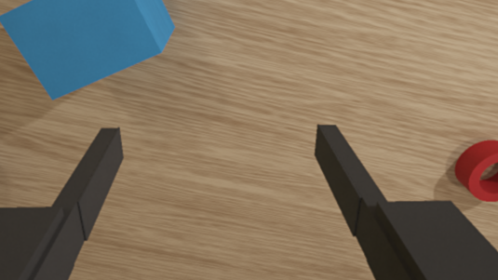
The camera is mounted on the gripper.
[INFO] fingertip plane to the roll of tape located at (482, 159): 14.7 centimetres
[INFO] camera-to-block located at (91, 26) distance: 19.5 centimetres
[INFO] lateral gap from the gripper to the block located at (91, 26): left 6.8 centimetres
